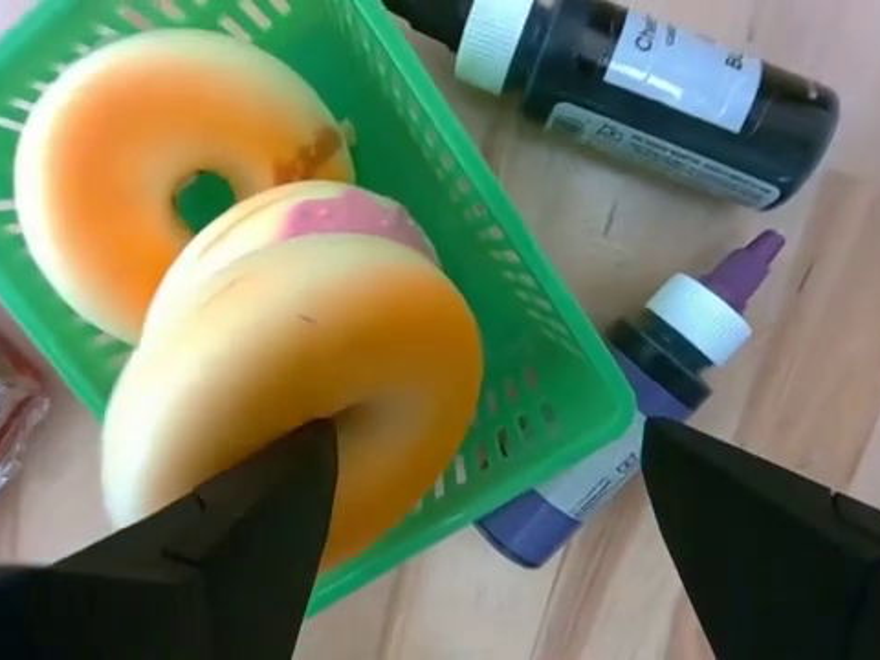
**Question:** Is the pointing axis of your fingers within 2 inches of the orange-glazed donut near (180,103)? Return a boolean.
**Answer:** false

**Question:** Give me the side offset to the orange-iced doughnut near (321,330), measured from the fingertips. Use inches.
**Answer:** left: 1.1 inches

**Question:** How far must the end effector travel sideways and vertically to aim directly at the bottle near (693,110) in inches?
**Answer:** right: 2.0 inches / up: 2.3 inches

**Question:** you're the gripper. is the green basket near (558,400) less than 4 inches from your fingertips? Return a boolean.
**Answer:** true

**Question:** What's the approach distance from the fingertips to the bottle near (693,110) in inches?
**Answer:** 2.2 inches

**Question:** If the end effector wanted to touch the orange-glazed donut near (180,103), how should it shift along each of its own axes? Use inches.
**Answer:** left: 2.6 inches / up: 2.3 inches / forward: 1.5 inches

